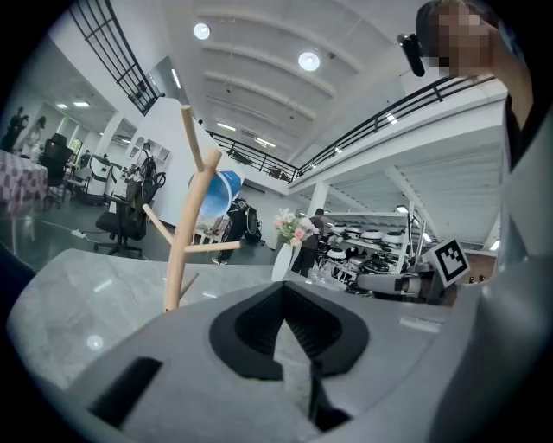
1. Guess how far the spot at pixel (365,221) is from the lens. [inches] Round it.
84 in
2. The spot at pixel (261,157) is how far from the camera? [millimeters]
5274 mm
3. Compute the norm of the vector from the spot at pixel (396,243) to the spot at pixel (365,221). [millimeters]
1025 mm
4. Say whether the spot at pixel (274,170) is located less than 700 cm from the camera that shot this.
Yes
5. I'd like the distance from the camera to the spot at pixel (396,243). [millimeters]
1174 mm
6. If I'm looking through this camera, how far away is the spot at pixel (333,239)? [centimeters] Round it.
210 cm
